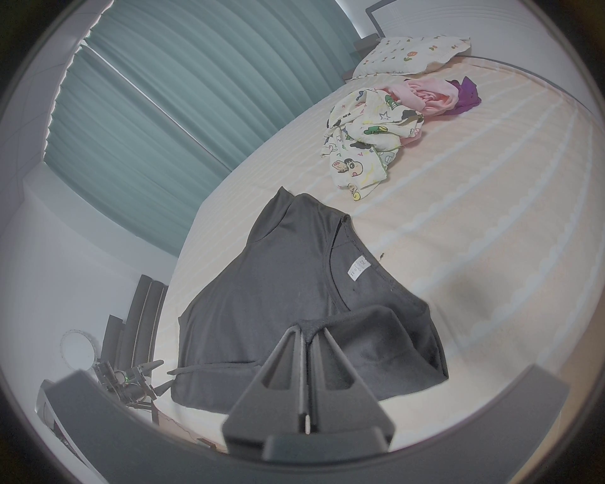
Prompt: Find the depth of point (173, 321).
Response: 51.0 centimeters.

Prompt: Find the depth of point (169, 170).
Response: 132.6 centimeters.

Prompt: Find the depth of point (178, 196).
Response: 157.1 centimeters.

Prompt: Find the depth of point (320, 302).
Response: 21.8 centimeters.

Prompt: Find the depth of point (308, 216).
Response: 30.8 centimeters.

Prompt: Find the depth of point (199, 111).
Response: 100.0 centimeters.

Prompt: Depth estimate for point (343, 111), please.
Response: 31.2 centimeters.

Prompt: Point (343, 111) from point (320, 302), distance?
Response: 40.7 centimeters.

